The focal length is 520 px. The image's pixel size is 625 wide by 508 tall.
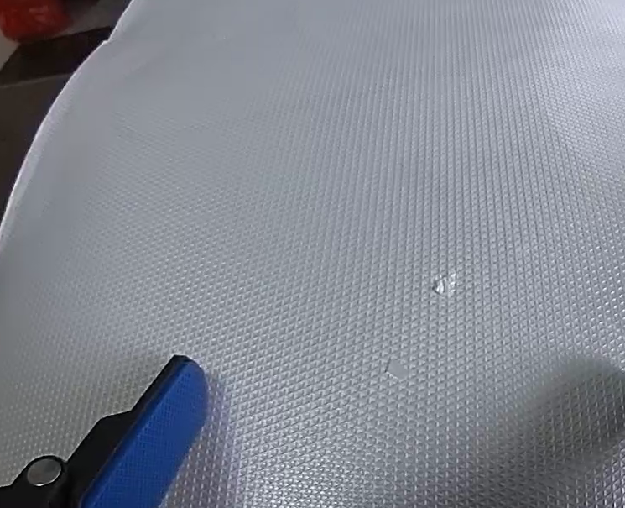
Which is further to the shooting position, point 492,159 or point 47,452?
point 492,159

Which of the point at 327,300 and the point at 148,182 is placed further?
the point at 148,182

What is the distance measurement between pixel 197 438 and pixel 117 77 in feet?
0.51

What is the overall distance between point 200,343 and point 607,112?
0.478 feet

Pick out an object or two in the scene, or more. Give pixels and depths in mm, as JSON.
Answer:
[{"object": "table", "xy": [419, 81], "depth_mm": 169}]

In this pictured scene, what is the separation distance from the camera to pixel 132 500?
8.1 centimetres

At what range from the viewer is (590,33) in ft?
0.56

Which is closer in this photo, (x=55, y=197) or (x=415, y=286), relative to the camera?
(x=415, y=286)

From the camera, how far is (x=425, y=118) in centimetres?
15.8

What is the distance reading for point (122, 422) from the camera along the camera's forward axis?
0.297 feet

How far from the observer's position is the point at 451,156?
0.15 metres

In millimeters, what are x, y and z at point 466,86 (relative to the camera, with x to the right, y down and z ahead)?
(52, -57, 164)

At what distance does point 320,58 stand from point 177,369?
127mm

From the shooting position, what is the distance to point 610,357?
4.21 inches

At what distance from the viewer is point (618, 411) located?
0.10 meters

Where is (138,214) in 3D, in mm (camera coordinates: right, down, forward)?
(-56, -12, 159)

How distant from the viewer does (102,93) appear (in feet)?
0.65

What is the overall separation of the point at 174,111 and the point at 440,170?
10.1 centimetres
